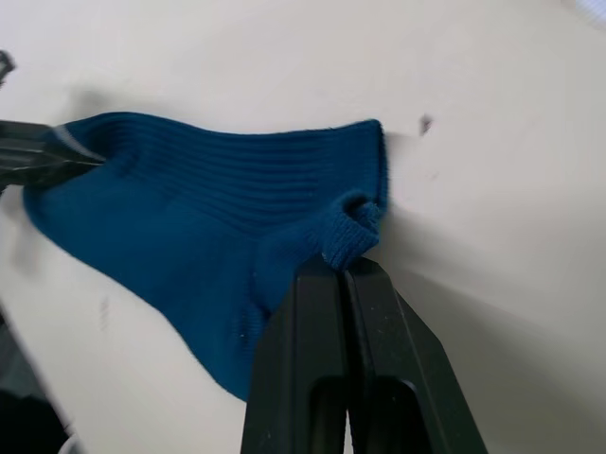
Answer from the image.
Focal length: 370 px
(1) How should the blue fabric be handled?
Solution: Grip it gently and avoid pulling hard, so the knit doesn't stretch or snag.
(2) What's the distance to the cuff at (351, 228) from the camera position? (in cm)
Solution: 9.3 cm.
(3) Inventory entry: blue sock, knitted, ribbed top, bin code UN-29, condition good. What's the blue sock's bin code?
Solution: The blue sock's bin code is UN-29.
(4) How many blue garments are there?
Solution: One
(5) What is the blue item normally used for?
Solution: Wearing on a foot
